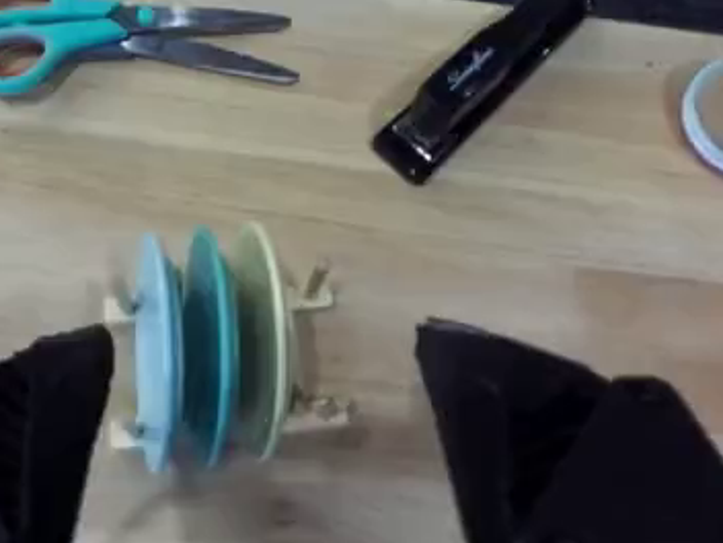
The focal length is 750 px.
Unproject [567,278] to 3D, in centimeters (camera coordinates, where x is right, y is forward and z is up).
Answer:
(12.2, 47.3, -0.5)

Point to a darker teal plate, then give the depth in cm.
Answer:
(206, 340), 31.1 cm

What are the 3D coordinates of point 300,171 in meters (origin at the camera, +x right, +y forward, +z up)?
(-0.038, 0.459, 0.061)

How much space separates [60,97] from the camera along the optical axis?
1.449 feet

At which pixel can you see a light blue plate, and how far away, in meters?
(153, 348), 0.302 meters

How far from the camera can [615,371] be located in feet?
1.51

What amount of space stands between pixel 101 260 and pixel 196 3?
0.597 ft

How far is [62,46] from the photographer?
42.7 cm

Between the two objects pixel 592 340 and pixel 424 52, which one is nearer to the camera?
pixel 592 340

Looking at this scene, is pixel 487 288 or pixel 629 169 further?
pixel 629 169

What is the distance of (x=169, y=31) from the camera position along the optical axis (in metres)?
0.46

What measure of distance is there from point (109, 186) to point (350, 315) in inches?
6.35

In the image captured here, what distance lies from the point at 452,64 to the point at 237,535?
0.922 ft

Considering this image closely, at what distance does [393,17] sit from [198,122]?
0.493 ft

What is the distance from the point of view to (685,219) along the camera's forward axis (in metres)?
0.50

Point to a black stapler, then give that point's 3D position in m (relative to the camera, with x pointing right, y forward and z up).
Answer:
(485, 70), at (0.067, 0.434, 0.111)

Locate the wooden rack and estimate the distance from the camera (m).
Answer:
[317,297], 0.429 m

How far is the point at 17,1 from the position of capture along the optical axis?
1.448 ft

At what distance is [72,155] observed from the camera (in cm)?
43.2

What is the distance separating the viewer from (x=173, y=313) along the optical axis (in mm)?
289

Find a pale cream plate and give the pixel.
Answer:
(259, 330)

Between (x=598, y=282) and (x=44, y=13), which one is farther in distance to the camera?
(x=598, y=282)
